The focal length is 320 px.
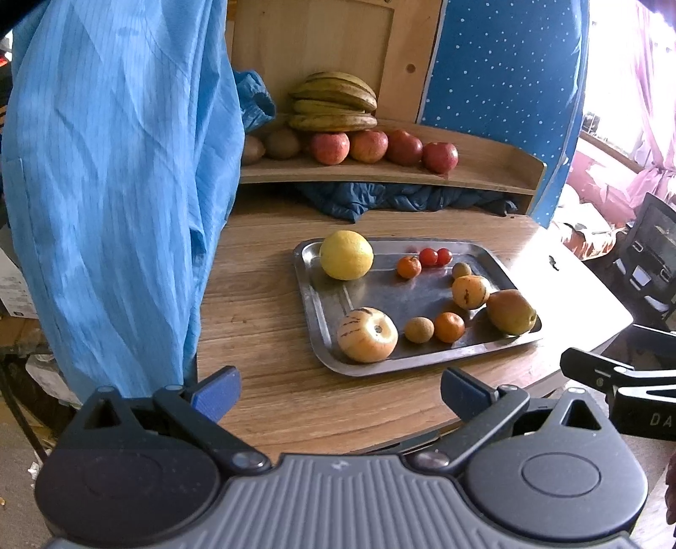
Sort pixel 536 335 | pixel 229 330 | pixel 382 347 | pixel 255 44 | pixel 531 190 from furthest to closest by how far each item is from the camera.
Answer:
pixel 531 190, pixel 255 44, pixel 536 335, pixel 229 330, pixel 382 347

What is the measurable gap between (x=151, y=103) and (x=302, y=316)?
0.804 ft

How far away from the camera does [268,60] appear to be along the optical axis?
0.394m

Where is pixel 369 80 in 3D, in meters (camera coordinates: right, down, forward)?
(0.051, -0.379, 0.463)

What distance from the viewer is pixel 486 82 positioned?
49.1cm

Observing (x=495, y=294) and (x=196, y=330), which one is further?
(x=495, y=294)

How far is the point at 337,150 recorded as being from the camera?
0.441m

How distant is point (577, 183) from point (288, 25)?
2.792 m

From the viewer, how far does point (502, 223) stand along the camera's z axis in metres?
0.575

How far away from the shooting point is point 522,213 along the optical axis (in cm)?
63.8

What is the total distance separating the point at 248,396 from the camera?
0.242 metres

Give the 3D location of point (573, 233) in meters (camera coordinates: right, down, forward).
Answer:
(1.344, -0.342, 1.411)

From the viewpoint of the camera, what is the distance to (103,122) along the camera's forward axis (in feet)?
0.465

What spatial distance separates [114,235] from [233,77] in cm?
30.6

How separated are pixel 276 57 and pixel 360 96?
6.22 inches

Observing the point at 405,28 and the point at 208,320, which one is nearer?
the point at 208,320

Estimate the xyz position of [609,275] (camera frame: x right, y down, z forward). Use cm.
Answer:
(193.2, -12.6, 162.6)

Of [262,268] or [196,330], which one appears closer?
[196,330]

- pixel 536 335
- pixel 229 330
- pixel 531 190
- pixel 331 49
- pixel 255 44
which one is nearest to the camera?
pixel 229 330

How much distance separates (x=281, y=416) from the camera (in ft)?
0.766

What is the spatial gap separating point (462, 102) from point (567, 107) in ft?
1.054

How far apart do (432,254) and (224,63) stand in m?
0.406

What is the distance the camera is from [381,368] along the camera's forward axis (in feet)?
0.879
